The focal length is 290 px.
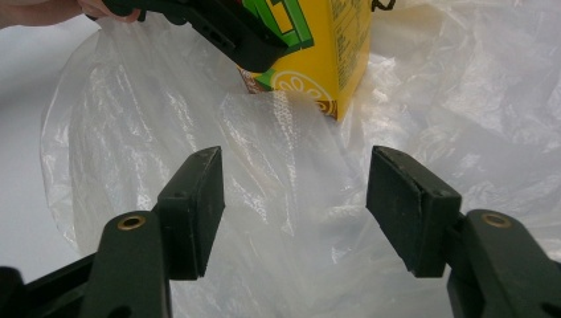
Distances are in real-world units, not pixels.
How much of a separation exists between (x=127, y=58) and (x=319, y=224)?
20.8cm

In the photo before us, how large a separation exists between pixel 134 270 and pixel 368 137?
125mm

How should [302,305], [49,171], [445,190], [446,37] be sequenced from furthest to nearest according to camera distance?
[49,171] → [446,37] → [302,305] → [445,190]

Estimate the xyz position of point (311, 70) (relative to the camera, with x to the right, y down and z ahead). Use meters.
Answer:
(0.016, -0.043, 0.142)

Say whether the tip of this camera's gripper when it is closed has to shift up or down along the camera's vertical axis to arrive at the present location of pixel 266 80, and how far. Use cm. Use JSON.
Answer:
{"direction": "up", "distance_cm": 5.0}

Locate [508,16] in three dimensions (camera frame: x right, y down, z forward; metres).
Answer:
(0.125, -0.078, 0.156)

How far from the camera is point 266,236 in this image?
14.0 centimetres

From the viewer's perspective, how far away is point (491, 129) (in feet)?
0.435

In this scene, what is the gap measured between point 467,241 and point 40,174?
0.255m

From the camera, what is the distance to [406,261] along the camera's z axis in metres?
0.081

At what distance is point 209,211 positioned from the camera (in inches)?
3.26

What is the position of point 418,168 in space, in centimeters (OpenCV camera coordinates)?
(4.1, 0.3, 8.4)

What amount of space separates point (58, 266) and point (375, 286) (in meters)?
0.174

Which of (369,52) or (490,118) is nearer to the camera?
(490,118)

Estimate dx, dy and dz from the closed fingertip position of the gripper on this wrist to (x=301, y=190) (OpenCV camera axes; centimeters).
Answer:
(0.2, 0.9, 3.4)

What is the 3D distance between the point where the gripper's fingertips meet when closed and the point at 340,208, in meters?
0.036

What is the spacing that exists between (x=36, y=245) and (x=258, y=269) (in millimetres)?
146

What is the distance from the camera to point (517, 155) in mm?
125

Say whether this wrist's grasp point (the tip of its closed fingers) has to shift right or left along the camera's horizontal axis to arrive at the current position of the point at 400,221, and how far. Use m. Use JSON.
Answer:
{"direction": "right", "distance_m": 0.026}

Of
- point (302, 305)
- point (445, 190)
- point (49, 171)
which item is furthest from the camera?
point (49, 171)

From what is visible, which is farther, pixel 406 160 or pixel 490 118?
pixel 490 118

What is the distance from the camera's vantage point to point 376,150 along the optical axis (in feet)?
0.321

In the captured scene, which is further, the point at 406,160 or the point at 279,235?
the point at 279,235

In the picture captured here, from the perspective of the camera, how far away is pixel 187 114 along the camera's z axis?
19.1cm

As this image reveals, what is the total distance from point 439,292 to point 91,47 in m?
0.316

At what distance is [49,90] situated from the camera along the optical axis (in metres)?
0.247

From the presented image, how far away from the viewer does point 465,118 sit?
0.139 meters
